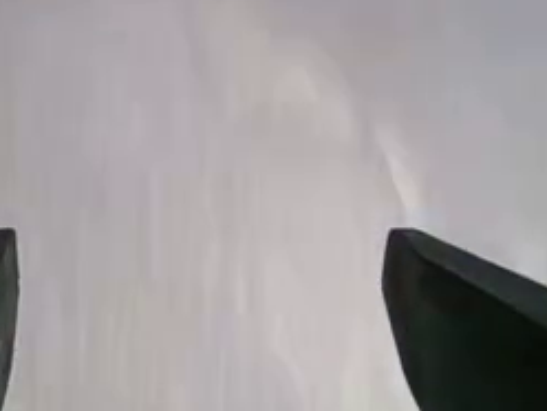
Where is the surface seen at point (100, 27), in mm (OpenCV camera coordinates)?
(-87, -89, 348)

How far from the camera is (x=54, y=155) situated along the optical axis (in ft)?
1.045

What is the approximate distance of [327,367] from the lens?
28.2 centimetres

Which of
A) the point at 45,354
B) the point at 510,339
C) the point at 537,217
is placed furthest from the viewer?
the point at 537,217

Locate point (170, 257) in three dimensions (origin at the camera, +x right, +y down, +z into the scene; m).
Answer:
(-0.043, 0.021, 0.299)

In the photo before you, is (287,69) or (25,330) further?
(287,69)

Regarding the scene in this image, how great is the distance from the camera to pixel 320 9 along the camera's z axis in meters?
0.350

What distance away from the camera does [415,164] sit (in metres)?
0.317

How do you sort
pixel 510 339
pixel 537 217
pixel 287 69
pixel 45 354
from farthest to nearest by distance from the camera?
pixel 287 69 > pixel 537 217 > pixel 45 354 > pixel 510 339

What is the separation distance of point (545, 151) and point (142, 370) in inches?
7.29

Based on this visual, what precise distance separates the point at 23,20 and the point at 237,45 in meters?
0.113

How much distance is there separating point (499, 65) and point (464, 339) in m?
0.267

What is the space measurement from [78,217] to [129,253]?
1.14 inches

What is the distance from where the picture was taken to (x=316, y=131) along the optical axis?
0.323 meters

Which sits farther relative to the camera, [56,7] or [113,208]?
[56,7]

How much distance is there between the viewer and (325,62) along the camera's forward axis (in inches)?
13.31

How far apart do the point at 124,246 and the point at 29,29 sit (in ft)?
0.435

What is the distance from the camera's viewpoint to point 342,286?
29.5 centimetres

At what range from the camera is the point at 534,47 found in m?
0.340

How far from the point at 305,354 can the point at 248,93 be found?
4.67 inches

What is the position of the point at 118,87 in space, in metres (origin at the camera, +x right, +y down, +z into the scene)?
(-0.074, -0.056, 0.334)

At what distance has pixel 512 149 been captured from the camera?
1.048 ft

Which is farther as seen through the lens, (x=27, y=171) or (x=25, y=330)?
(x=27, y=171)
